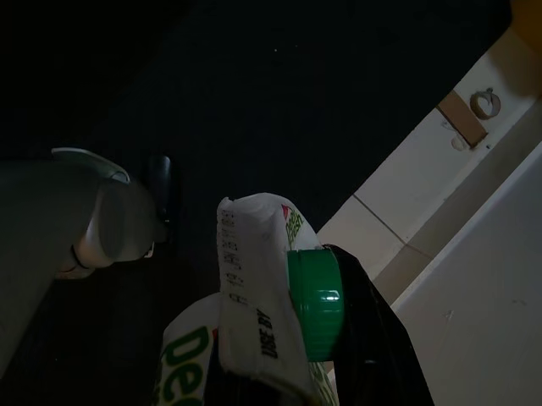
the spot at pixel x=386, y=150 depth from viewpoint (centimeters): 68.6
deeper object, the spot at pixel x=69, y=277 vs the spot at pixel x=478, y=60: spot at pixel x=478, y=60
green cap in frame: yes
